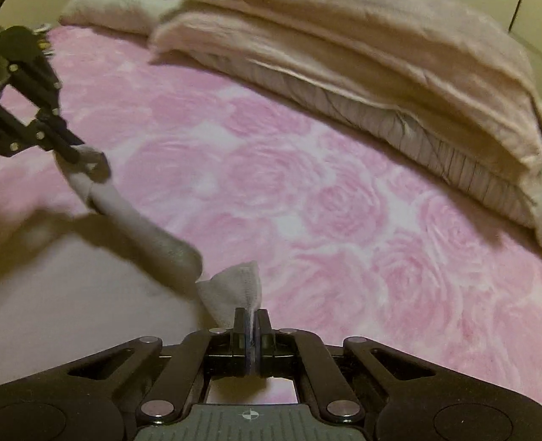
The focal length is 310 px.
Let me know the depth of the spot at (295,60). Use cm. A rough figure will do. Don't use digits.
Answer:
forty-seven centimetres
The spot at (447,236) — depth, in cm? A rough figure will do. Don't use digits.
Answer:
thirty-nine centimetres
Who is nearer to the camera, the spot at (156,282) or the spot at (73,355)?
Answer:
the spot at (73,355)
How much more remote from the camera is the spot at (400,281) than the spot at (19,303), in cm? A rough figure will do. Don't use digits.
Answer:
nine centimetres
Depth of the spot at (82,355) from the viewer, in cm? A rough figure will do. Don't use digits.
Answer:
twenty-three centimetres
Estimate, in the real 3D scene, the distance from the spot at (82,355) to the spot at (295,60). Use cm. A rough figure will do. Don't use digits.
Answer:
forty-nine centimetres
